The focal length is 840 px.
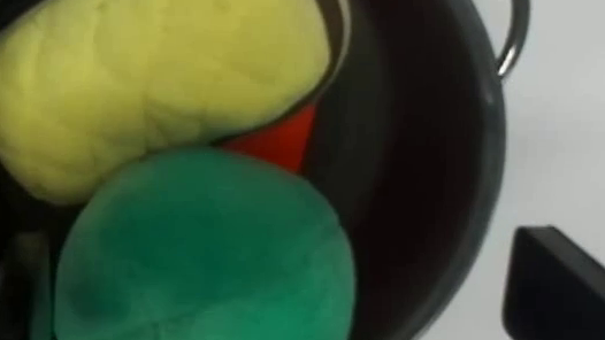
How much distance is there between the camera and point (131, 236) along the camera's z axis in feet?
0.50

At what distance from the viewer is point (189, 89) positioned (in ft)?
0.55

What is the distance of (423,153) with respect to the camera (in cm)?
21.1

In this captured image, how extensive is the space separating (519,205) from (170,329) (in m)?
0.14

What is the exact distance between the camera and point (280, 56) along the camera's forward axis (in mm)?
168

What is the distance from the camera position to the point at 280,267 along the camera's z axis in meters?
0.15

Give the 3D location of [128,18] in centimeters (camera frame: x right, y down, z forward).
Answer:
(-3.4, -3.0, 16.5)

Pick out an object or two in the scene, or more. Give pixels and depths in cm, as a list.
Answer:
- yellow plush [154, 46]: 16.6 cm
- silver pot [435, 138]: 20.9 cm
- green ball [206, 287]: 14.9 cm

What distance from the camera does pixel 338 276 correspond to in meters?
0.16

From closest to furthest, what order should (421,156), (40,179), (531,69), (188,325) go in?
1. (188,325)
2. (40,179)
3. (421,156)
4. (531,69)

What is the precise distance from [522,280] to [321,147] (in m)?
0.07

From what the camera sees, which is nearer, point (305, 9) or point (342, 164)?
point (305, 9)

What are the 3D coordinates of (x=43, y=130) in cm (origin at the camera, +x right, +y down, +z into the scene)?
(-5.5, -0.9, 17.4)

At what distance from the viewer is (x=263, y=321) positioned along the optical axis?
151 mm

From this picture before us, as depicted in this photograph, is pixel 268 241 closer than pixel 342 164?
Yes

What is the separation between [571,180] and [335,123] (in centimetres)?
7.5

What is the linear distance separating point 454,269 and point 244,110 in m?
0.06

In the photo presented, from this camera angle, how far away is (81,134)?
175mm
